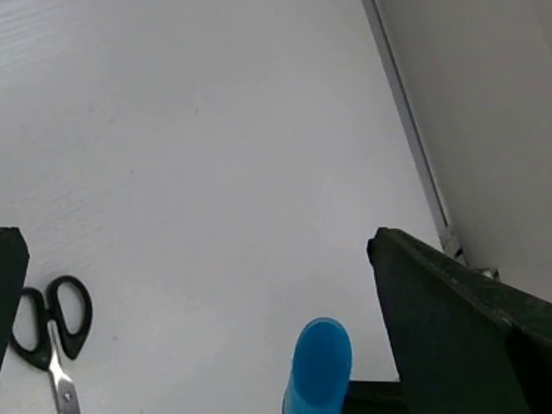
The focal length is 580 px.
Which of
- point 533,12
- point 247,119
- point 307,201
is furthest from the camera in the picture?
point 533,12

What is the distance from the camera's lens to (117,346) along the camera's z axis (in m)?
0.447

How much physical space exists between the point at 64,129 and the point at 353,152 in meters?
0.338

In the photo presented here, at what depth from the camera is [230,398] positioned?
1.713ft

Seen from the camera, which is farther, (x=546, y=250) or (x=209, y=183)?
(x=546, y=250)

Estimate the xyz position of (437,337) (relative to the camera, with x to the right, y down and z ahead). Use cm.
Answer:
(3.0, 2.4, 11.2)

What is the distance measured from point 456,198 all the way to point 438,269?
0.737 m

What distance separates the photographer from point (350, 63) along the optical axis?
660mm

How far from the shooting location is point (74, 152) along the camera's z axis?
0.426 metres

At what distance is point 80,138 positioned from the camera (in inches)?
16.89

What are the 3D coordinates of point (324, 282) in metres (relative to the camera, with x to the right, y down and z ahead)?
(0.048, 0.077, 0.612)

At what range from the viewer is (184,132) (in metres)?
0.497

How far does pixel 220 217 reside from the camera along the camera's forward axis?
52.1cm

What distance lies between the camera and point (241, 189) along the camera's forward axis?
0.539 meters

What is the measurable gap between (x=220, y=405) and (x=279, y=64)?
328mm

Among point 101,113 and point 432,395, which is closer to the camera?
point 432,395

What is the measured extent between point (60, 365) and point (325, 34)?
0.428m

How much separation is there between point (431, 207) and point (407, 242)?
0.673m

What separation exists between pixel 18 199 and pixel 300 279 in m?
0.292

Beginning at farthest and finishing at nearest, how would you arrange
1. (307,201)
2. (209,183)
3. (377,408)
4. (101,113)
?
(307,201)
(209,183)
(101,113)
(377,408)

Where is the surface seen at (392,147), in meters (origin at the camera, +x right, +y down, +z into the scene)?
(0.138, -0.072, 0.707)

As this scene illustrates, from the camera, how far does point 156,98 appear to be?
0.478 m

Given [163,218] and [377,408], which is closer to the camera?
[377,408]
